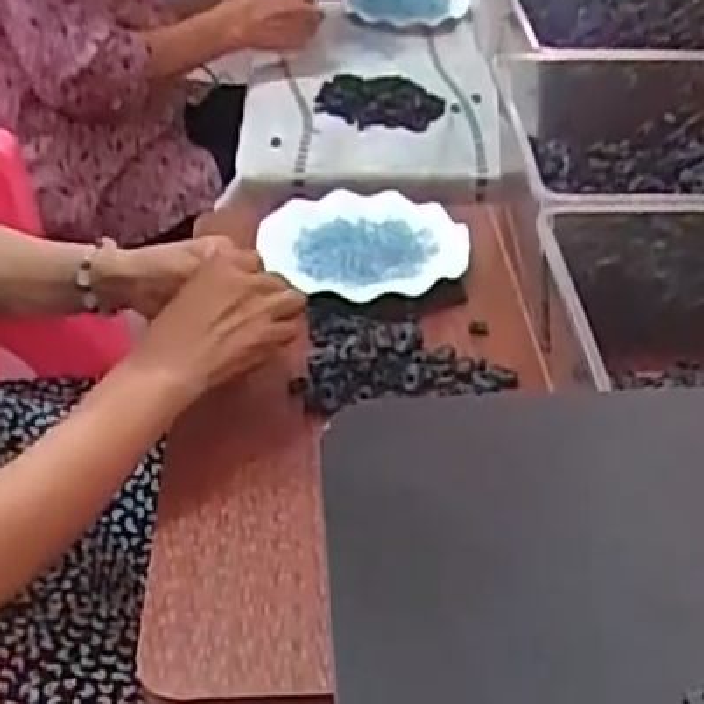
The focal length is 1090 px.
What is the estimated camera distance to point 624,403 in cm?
48.4

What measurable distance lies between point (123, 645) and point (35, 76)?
76.7cm

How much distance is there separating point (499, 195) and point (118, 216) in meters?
0.54

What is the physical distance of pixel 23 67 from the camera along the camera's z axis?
1317 millimetres

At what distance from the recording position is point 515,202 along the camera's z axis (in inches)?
47.00

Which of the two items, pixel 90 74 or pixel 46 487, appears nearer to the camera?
pixel 46 487

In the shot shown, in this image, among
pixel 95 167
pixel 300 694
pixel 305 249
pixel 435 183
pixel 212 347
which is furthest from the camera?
pixel 95 167

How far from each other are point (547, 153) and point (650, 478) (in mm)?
565

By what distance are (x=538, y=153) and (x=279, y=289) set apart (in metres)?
0.35

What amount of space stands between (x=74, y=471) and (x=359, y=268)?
401 millimetres

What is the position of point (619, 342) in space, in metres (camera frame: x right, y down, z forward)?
(0.232, -0.008, 0.943)

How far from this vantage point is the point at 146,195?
140.1cm

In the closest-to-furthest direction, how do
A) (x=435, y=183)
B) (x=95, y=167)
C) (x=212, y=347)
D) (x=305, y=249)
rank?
(x=212, y=347)
(x=305, y=249)
(x=435, y=183)
(x=95, y=167)

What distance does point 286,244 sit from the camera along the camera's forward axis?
1.02m

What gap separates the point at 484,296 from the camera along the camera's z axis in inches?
36.67

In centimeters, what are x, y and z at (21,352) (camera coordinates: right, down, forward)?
(-31.5, 0.1, 103.9)

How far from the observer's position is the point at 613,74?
1.12 metres

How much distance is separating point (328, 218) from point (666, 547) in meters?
0.58

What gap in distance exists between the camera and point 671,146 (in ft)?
3.33

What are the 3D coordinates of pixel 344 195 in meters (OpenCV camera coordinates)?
(-0.008, -0.152, 1.065)

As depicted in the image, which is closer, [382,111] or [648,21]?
[648,21]

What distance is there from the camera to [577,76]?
111.2 cm
